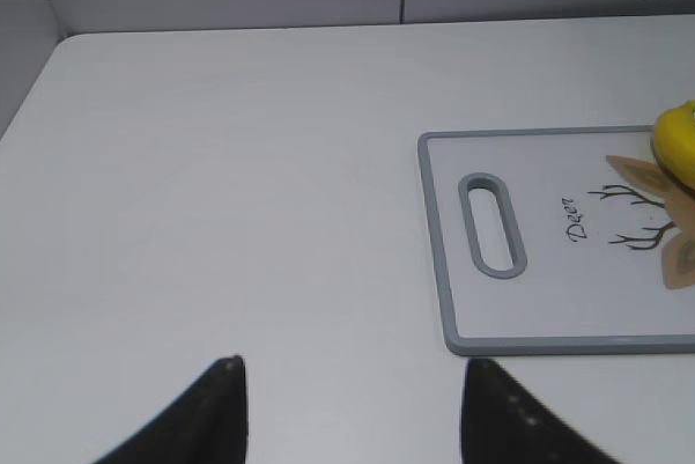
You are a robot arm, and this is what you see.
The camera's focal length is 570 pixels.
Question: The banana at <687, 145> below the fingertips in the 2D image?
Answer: No.

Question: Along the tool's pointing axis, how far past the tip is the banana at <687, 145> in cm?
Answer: 35.5 cm.

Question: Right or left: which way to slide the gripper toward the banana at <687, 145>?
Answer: Right.

